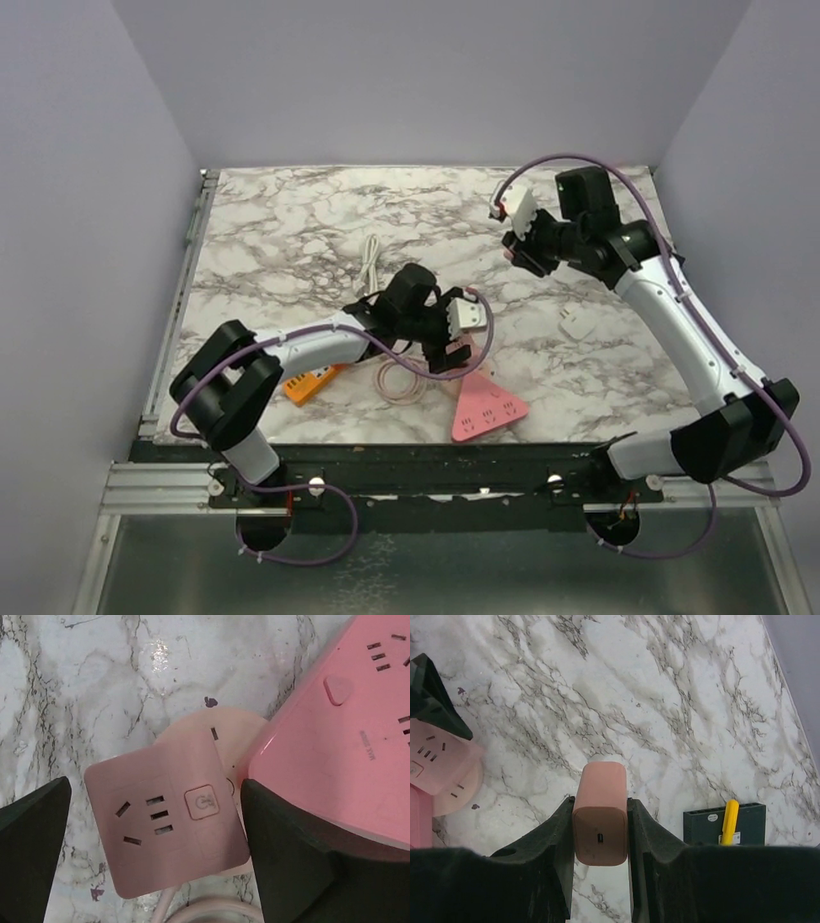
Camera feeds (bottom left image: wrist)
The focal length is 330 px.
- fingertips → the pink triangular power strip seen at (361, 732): 109 millimetres.
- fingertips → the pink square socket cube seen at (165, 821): 17 millimetres.
